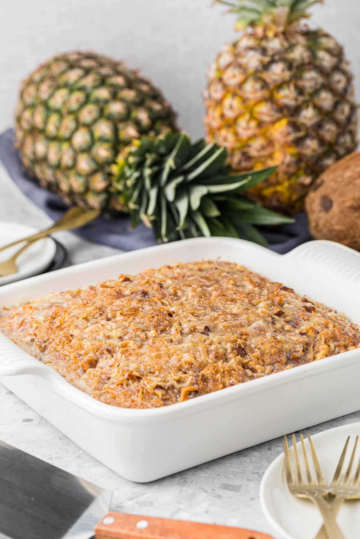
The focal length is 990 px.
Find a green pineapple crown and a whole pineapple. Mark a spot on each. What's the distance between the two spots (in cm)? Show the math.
Green pineapple crown: at (188, 191), depth ≈ 75.6 cm
Whole pineapple: at (84, 123), depth ≈ 82.4 cm
Gap in the image plane ≈ 10.6 cm
Depth gap = 82.4 − 75.6 = 6.8 cm
Straight-line distance = √(gap in the image plane² + depth gap²) = √(10.6² + 6.8²) = 12.6 cm
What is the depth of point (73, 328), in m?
0.574
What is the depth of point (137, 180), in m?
0.764
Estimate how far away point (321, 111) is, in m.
0.764
